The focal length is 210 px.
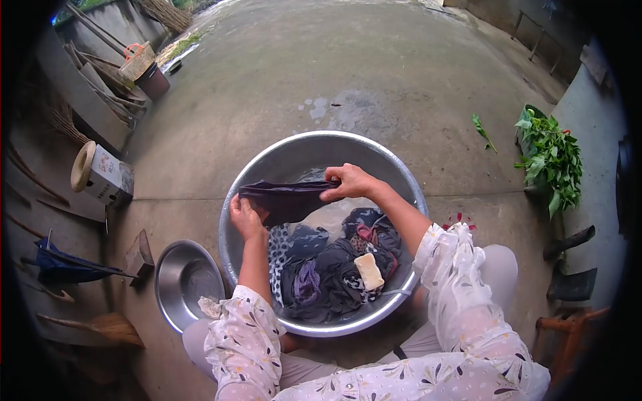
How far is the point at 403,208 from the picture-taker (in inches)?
14.25

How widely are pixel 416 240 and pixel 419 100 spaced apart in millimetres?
988

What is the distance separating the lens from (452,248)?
0.276 metres

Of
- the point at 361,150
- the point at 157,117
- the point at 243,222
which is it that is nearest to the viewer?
the point at 243,222

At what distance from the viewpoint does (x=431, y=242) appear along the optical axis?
306 millimetres

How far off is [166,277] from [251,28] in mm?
2705

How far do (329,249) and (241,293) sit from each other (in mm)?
397

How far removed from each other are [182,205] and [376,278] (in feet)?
3.258

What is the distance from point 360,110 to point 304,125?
0.989 ft

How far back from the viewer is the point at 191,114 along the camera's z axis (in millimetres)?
1263

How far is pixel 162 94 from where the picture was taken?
1.562 m

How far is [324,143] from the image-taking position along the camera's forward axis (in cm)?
70.9

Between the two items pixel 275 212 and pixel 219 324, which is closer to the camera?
pixel 219 324

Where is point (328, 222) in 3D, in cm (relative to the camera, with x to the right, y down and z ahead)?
(3.3, 12.4, 73.5)

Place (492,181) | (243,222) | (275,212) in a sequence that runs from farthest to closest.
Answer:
(492,181) > (275,212) > (243,222)

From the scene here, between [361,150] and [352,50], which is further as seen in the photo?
[352,50]

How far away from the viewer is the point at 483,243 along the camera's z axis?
0.669m

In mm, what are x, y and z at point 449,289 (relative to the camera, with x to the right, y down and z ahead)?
(193, 150, 235)

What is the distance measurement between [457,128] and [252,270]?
1149mm

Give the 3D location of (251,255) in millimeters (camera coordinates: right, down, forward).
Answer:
(-131, 131, 371)

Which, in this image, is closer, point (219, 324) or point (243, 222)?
point (219, 324)

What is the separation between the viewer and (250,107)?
44.24 inches

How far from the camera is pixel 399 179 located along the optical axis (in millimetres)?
629
